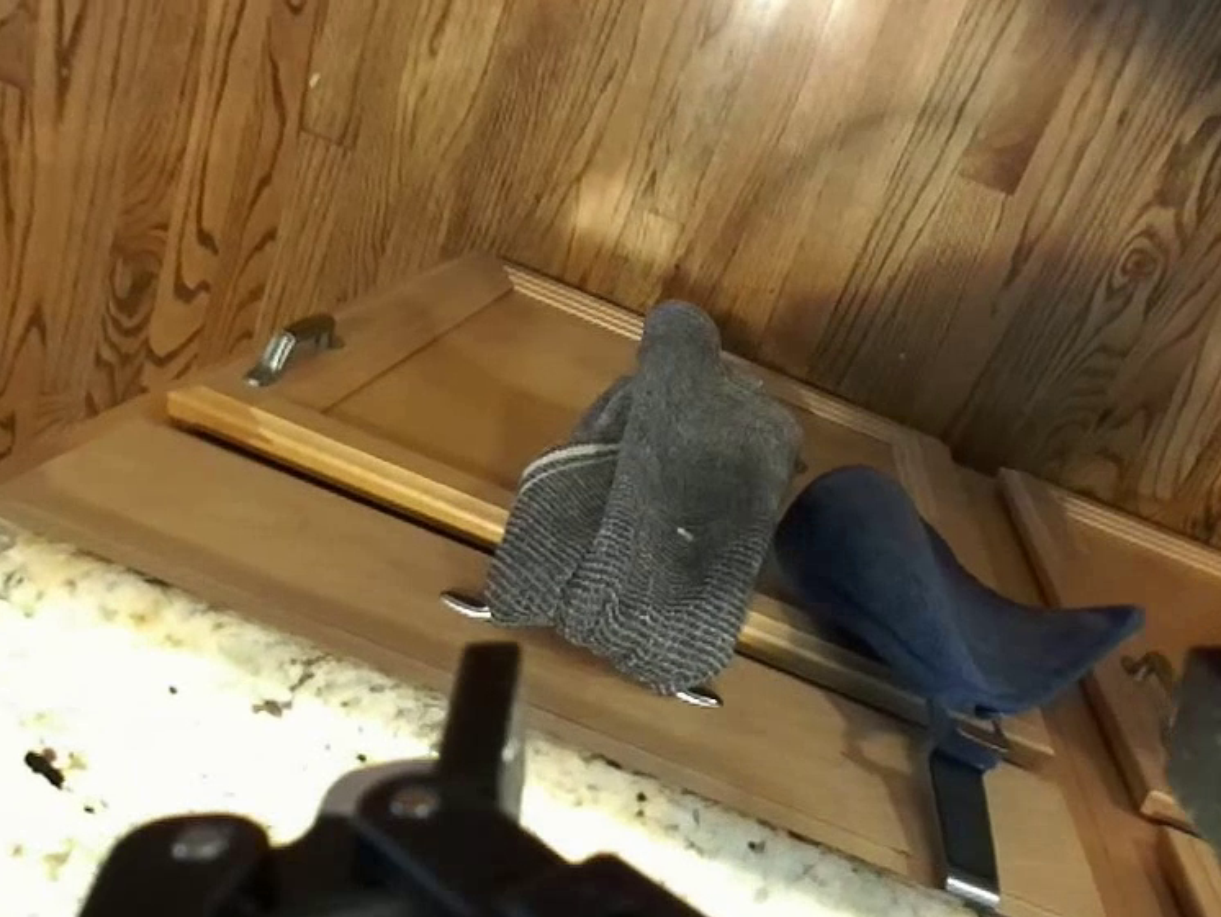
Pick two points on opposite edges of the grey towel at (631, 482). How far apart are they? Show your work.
Real size ≈ 11.2 cm
Opposite edges: (546, 453), (772, 531)
Size in pixels = sqrt((772 - 546)^2 + (531 - 453)^2) = 239 px
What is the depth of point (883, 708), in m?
0.595
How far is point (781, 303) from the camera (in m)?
1.226
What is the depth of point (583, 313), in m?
1.072
